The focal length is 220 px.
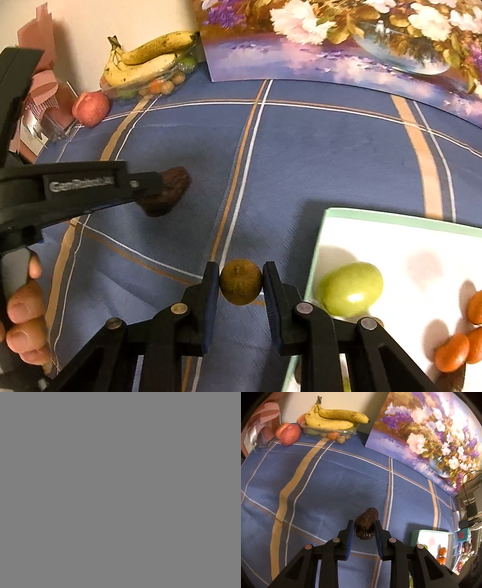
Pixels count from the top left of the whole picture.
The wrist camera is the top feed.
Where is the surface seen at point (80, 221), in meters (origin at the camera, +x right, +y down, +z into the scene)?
(-0.222, 0.031, 0.235)

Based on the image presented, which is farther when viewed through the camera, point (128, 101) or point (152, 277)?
point (128, 101)

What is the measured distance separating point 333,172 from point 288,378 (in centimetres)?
18.1

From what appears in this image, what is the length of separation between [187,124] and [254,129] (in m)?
0.095

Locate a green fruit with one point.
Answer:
(351, 288)

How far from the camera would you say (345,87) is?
26.3 cm

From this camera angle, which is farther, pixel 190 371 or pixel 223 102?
pixel 223 102

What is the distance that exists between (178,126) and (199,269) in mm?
193

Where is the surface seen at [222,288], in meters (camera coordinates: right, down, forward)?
(-0.010, 0.051, 0.112)

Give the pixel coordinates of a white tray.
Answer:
(415, 253)

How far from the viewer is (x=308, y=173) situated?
20.1 cm

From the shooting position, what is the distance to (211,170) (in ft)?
0.743

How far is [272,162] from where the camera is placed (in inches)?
8.48

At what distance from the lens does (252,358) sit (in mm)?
133

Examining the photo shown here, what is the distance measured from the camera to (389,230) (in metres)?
0.154

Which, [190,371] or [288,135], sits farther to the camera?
[288,135]

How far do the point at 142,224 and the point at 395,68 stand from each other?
0.398m

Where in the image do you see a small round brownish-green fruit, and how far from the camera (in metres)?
(241, 282), 0.108 metres

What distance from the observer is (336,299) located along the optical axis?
0.116m

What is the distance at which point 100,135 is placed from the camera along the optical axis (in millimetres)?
332
